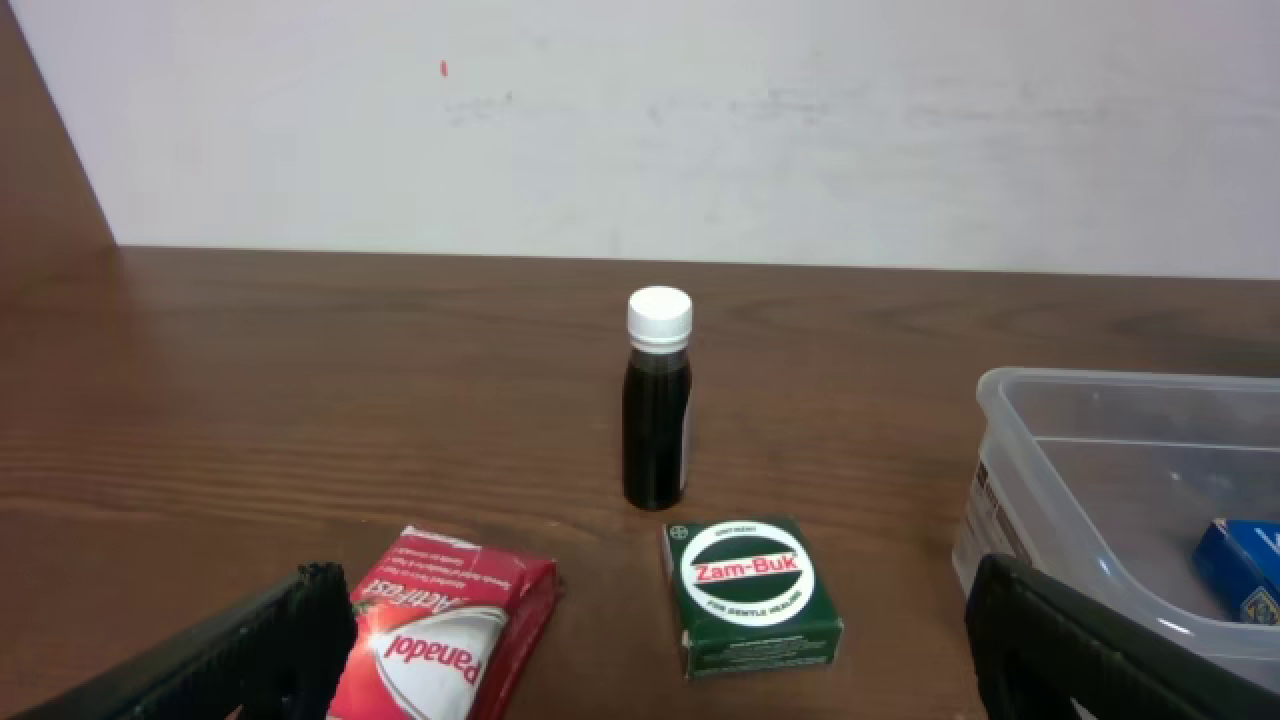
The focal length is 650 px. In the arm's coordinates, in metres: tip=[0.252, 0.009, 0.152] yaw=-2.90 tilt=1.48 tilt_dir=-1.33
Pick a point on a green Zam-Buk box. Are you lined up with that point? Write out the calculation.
Green Zam-Buk box: pixel (757, 617)
Where the gripper would land, going straight down: below the picture
Error right in the picture ≈ 0.051 m
Error up in the picture ≈ 0.105 m
Picture right, in the arm's axes = (cos(yaw), sin(yaw)) = (cos(-2.90), sin(-2.90)) = (-0.971, -0.239)
Picture up, in the arm's axes = (-sin(yaw), cos(yaw)) = (0.239, -0.971)
Move = error right × picture right + error up × picture up = 0.051 × (-0.971, -0.239) + 0.105 × (0.239, -0.971) = (-0.024, -0.114) m
New position = tip + move = (0.252, 0.009) + (-0.024, -0.114) = (0.228, -0.105) m
Length of the move = √((-0.024)² + (-0.114)²) = 0.116 m
Lined up (within 0.02 m)? 0.116 ≥ 0.02, so no
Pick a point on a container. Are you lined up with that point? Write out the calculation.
Container: pixel (1127, 457)
Where the gripper would land, going straight down: below the picture
Error right in the picture ≈ 0.218 m
Error up in the picture ≈ 0.160 m
Picture right, in the arm's axes = (cos(yaw), sin(yaw)) = (cos(-2.90), sin(-2.90)) = (-0.971, -0.239)
Picture up, in the arm's axes = (-sin(yaw), cos(yaw)) = (0.239, -0.971)
Move = error right × picture right + error up × picture up = 0.218 × (-0.971, -0.239) + 0.160 × (0.239, -0.971) = (-0.173, -0.207) m
New position = tip + move = (0.252, 0.009) + (-0.173, -0.207) = (0.079, -0.198) m
Length of the move = √((-0.173)² + (-0.207)²) = 0.270 m
Lined up (within 0.02 m)? 0.270 ≥ 0.02, so no
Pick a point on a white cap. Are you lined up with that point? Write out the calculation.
White cap: pixel (661, 309)
Where the gripper would land, going straight down: below the picture
Error right in the picture ≈ 0.009 m
Error up in the picture ≈ 0.196 m
Picture right, in the arm's axes = (cos(yaw), sin(yaw)) = (cos(-2.90), sin(-2.90)) = (-0.971, -0.239)
Picture up, in the arm's axes = (-sin(yaw), cos(yaw)) = (0.239, -0.971)
Move = error right × picture right + error up × picture up = 0.009 × (-0.971, -0.239) + 0.196 × (0.239, -0.971) = (0.038, -0.192) m
New position = tip + move = (0.252, 0.009) + (0.038, -0.192) = (0.290, -0.183) m
Length of the move = √(0.038² + (-0.192)²) = 0.196 m
Lined up (within 0.02 m)? 0.196 ≥ 0.02, so no
